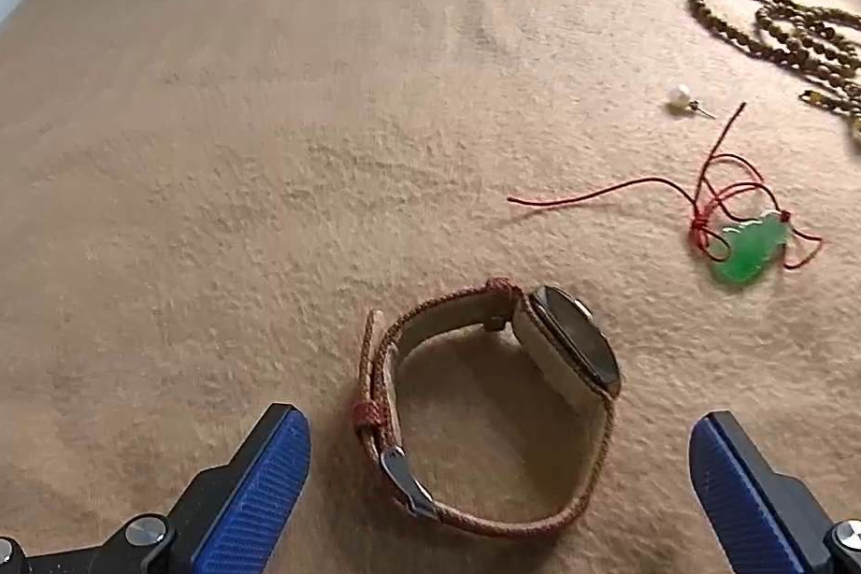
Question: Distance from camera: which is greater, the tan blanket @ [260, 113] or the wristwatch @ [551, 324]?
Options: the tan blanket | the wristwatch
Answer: the tan blanket

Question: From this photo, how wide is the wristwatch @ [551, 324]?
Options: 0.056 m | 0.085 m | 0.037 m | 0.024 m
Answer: 0.056 m

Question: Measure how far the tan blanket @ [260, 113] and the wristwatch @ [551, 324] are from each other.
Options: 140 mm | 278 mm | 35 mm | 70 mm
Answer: 140 mm

